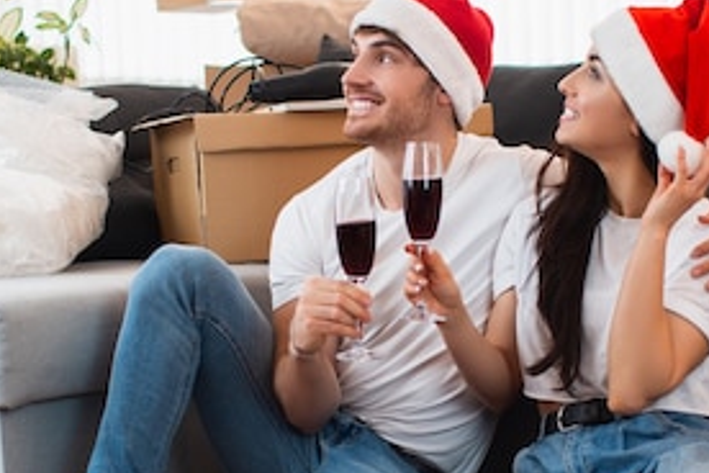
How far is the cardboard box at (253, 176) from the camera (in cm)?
257.0
